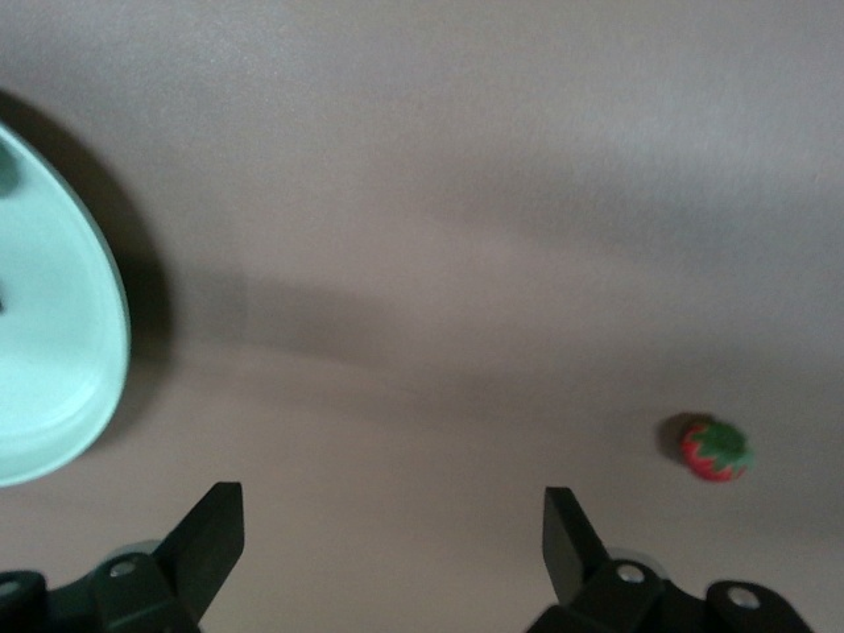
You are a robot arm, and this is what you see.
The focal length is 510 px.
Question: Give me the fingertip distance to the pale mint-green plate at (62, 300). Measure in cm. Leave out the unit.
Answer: 19.4

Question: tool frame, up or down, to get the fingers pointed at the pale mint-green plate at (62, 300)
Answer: up

